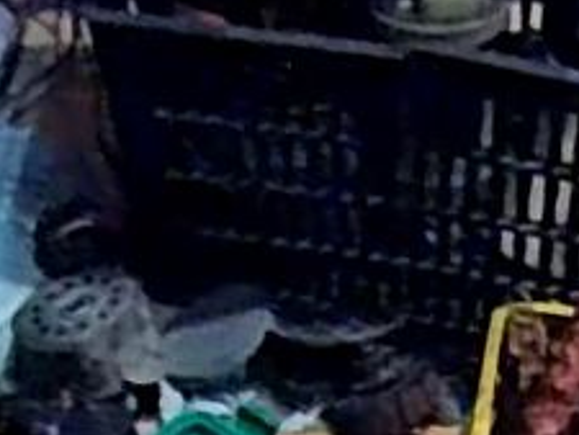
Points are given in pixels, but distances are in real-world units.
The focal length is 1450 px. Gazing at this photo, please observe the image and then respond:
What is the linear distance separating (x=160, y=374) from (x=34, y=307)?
114mm

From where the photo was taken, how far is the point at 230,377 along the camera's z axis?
1.142 metres

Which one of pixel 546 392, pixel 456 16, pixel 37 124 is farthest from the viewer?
pixel 37 124

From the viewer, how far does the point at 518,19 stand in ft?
3.672

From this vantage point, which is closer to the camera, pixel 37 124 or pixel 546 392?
pixel 546 392

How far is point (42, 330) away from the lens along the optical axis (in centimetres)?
114.5

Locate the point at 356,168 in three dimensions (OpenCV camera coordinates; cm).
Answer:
(5.0, -3.7, 109.2)

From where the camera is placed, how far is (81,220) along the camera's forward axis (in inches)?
49.88

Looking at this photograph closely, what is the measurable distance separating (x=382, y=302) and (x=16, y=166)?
1.323 ft

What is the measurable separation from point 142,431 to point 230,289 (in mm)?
133

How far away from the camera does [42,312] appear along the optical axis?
115.6cm

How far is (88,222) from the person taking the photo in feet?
4.128

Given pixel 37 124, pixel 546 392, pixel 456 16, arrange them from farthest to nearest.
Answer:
1. pixel 37 124
2. pixel 456 16
3. pixel 546 392

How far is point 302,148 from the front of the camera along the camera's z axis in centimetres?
109.3

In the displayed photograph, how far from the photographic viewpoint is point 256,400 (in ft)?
3.654

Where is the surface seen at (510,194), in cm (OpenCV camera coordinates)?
(16.2, -1.7, 105.2)

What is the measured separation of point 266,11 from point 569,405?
0.389 meters

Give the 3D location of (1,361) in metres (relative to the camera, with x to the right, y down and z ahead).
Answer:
(-0.228, 0.115, 1.179)

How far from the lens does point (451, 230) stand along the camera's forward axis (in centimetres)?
109.7

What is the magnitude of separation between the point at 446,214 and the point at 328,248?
0.106 metres

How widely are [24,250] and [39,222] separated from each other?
0.040 m
